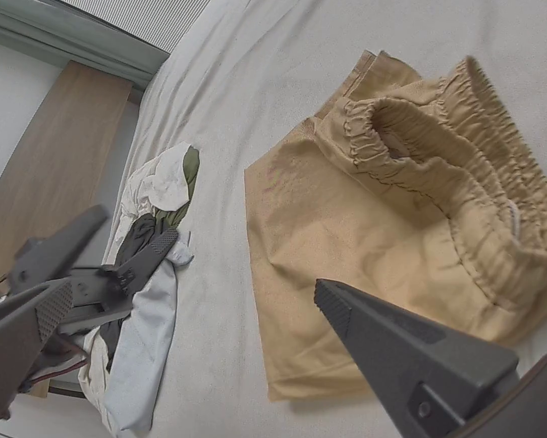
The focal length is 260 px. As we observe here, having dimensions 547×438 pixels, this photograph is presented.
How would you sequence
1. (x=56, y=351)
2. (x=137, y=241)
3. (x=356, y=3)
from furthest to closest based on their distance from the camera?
(x=137, y=241), (x=356, y=3), (x=56, y=351)

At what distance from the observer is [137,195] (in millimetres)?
570

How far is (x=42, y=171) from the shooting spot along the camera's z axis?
759 millimetres

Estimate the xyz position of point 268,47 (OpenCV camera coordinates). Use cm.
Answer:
(0.6, -29.0, 39.6)

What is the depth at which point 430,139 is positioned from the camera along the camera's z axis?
0.17m

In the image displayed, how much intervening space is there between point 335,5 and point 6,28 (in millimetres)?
1516

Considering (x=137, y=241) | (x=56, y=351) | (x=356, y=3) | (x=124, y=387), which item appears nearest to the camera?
(x=56, y=351)

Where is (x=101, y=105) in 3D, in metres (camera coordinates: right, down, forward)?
(-0.825, -0.532, 1.002)

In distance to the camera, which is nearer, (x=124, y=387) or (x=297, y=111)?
(x=297, y=111)

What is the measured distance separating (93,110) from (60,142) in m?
0.25

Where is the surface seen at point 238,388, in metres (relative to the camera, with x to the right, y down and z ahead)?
(-0.027, 0.191, 0.282)

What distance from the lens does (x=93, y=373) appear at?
595 mm

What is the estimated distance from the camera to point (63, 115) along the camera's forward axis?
85.7 cm

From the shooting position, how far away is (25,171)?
70.9 centimetres

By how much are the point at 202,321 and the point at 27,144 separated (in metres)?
1.05

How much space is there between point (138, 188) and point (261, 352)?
1.555 feet

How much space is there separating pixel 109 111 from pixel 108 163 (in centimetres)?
28.0

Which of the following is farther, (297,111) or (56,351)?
(297,111)

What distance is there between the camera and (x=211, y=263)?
385 millimetres

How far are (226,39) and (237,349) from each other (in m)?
0.64

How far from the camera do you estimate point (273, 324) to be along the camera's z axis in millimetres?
220

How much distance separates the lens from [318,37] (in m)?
0.31
